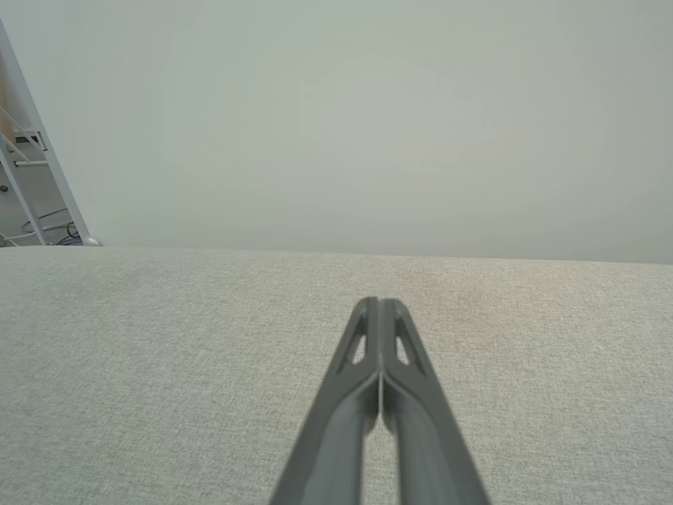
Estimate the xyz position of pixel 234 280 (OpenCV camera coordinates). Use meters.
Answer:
(-0.104, 0.029, 0.430)

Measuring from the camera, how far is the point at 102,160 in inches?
30.40

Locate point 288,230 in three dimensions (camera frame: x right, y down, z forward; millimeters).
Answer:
(-84, -37, 736)

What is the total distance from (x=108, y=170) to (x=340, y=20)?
50.0cm

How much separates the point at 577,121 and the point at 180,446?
1.896 ft

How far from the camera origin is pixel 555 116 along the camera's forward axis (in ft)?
1.756

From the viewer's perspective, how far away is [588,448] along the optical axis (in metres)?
0.225

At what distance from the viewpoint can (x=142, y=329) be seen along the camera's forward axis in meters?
0.362

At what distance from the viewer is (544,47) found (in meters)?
0.503

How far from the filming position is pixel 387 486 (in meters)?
0.219

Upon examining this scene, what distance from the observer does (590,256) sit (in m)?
0.611

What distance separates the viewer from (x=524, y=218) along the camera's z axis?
611 mm

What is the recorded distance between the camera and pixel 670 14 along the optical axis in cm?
45.1

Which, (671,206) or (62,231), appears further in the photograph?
(62,231)

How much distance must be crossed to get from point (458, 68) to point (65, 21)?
0.593 metres

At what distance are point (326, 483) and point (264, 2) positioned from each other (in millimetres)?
634

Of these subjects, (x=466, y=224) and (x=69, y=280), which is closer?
(x=69, y=280)

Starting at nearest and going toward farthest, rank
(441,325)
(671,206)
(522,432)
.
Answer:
1. (522,432)
2. (441,325)
3. (671,206)

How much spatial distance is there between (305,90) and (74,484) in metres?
0.532

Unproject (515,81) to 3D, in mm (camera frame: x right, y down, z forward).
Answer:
(232, -221, 529)

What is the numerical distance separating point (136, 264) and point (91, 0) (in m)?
0.428

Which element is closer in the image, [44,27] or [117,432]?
[117,432]

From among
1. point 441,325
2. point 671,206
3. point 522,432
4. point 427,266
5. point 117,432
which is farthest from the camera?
point 671,206
